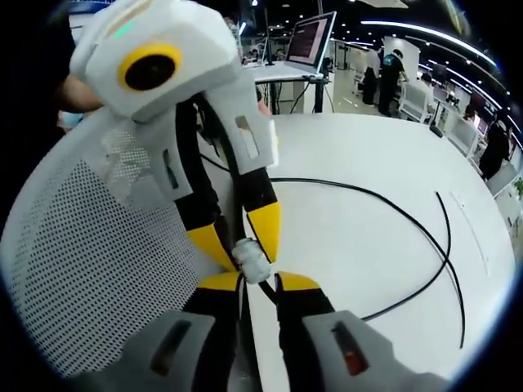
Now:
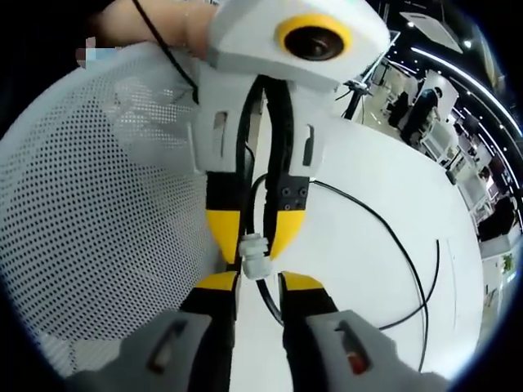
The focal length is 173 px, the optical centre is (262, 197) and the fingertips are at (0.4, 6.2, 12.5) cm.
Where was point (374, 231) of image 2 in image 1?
[371, 207]
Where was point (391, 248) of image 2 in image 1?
[394, 217]
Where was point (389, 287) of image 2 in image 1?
[403, 255]
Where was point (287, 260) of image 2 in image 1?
[288, 256]
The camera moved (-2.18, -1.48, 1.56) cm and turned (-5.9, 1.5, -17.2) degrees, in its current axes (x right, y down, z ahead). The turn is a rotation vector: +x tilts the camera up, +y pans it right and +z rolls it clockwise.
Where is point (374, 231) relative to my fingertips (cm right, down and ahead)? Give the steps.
Match in image 1: (371, 207)
Lens distortion: too large to triangulate
Depth ~ 25.2 cm
Right of the camera ~ 19.7 cm
Down from the camera ~ 5.9 cm
Offset = (right, down, depth) - fingertips = (19.7, 5.9, 25.2) - (0.4, 6.2, 12.5) = (19.3, -0.3, 12.7) cm
Would the fingertips close on that exact spot? no
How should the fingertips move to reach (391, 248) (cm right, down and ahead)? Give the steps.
Match in image 1: (394, 217)
Lens distortion: too large to triangulate
Depth ~ 23.6 cm
Right of the camera ~ 23.3 cm
Down from the camera ~ 9.1 cm
Offset = (right, down, depth) - fingertips = (23.3, 9.1, 23.6) - (0.4, 6.2, 12.5) = (22.9, 2.9, 11.1) cm
Would the fingertips close on that exact spot? no
